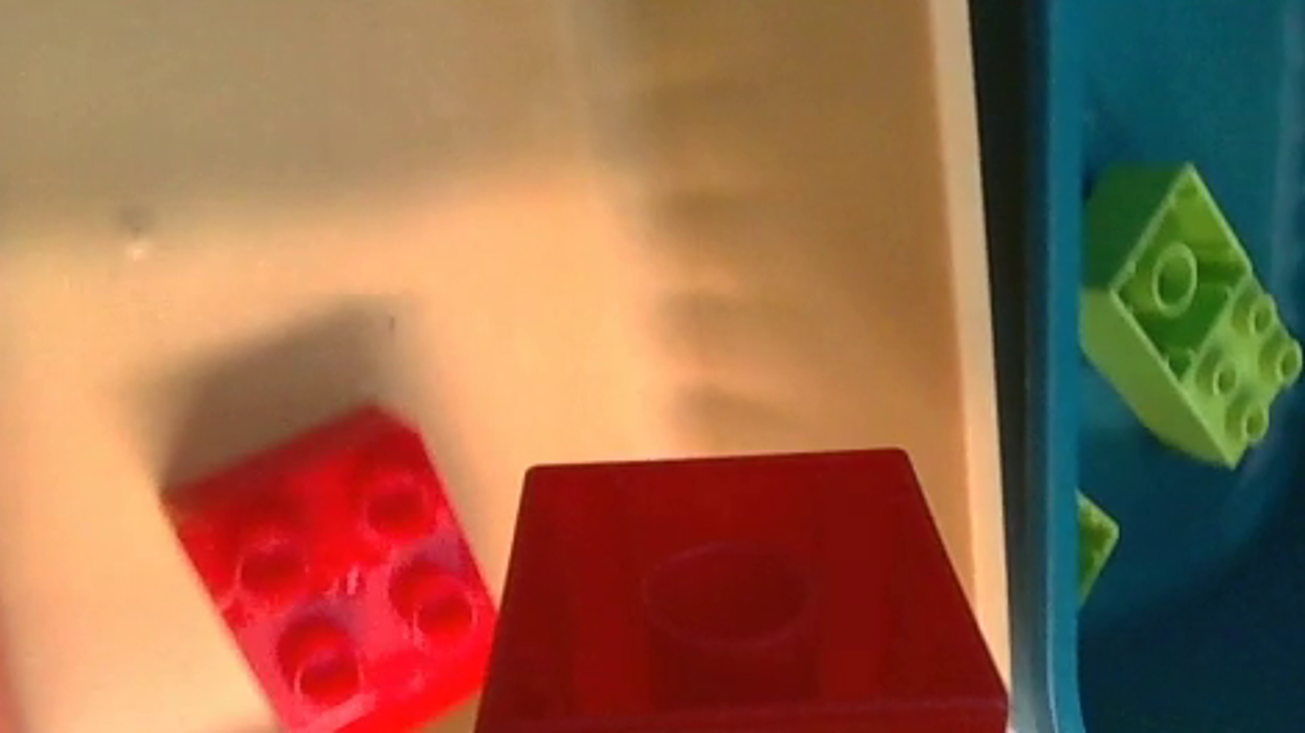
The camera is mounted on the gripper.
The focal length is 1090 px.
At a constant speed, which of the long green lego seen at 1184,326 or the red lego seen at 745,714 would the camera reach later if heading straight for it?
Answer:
the long green lego
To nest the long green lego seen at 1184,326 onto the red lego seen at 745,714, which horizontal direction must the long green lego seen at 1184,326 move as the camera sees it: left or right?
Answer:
left
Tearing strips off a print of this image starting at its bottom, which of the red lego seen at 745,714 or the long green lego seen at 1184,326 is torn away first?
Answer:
the red lego
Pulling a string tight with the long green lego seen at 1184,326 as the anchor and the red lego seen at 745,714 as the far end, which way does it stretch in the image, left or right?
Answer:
left
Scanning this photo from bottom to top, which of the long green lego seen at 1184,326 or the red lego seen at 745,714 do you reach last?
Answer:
the long green lego
